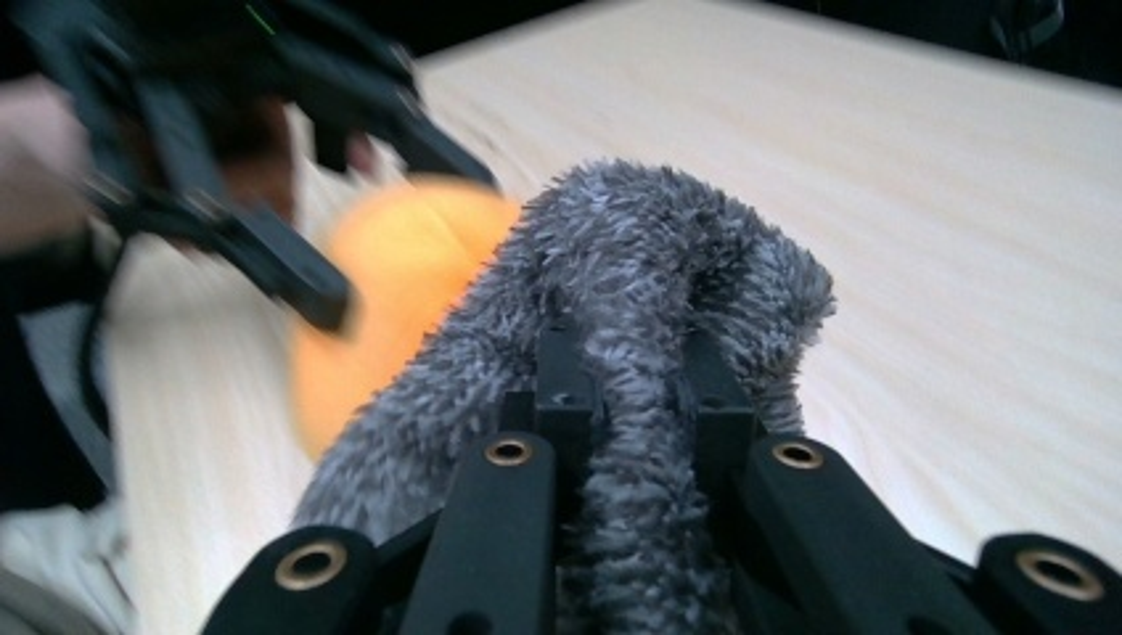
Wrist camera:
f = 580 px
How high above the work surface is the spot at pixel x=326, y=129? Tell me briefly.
Its height is 0.111 m.
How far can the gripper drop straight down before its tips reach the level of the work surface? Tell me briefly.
The drop is 0.113 m.
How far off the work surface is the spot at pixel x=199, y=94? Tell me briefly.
It's 0.133 m up.
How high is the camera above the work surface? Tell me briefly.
The camera is at 0.196 m.
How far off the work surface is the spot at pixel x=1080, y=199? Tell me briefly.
Its height is 0.000 m.
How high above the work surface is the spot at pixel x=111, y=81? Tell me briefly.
Its height is 0.144 m.
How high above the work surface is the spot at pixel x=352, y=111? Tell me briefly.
It's 0.119 m up.
